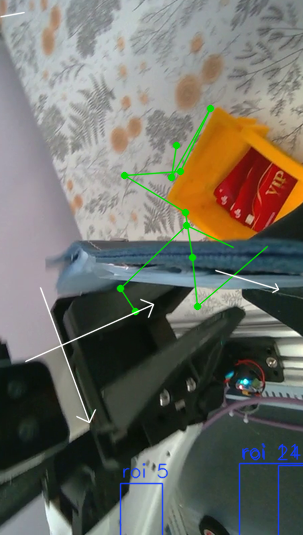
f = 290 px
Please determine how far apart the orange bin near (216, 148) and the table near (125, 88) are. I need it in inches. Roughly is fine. 9 inches
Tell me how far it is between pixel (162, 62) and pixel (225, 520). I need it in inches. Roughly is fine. 34 inches
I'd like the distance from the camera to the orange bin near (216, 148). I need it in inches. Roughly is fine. 13 inches
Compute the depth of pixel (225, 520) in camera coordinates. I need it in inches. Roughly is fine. 24 inches
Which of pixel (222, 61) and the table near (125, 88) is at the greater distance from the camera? The table near (125, 88)
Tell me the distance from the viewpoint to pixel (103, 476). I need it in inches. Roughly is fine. 9 inches
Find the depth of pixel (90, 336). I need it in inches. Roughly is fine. 6 inches
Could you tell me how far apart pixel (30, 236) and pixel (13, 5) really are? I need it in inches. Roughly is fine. 17 inches
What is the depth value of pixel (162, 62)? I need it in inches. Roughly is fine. 16 inches
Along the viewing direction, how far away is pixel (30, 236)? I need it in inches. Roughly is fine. 24 inches
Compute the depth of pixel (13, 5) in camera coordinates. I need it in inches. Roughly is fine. 22 inches
